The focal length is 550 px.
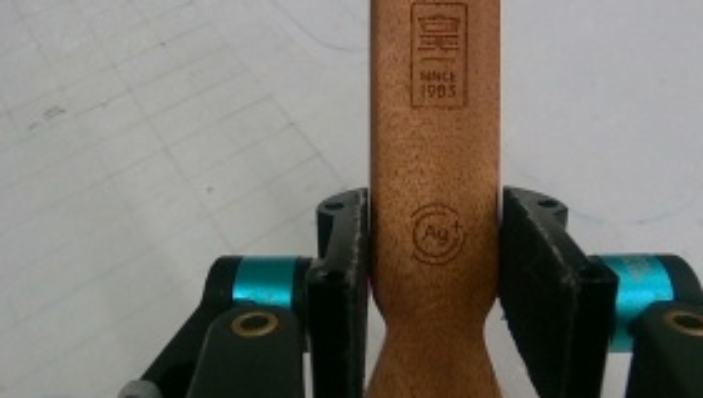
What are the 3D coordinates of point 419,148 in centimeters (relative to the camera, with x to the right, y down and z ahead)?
(1.1, -0.8, 9.1)

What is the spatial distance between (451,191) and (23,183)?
7.60 inches

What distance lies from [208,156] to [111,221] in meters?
0.04

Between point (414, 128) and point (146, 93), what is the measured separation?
18.3cm

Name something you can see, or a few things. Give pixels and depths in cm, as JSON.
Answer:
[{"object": "spatula", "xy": [436, 204], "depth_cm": 9.0}]

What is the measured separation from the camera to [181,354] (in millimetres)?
70

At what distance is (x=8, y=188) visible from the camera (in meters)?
0.22

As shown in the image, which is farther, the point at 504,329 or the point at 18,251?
the point at 18,251

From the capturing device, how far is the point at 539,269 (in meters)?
0.08

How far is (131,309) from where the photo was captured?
0.19 m

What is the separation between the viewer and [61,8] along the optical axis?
276mm

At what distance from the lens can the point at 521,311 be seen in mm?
85

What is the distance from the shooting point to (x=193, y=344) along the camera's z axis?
0.235 feet

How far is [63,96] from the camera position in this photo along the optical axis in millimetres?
243

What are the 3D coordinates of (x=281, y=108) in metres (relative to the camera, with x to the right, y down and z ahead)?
(-0.029, -0.038, 0.232)

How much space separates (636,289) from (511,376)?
0.335 feet

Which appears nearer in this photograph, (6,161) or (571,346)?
(571,346)

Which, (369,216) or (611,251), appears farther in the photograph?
(611,251)
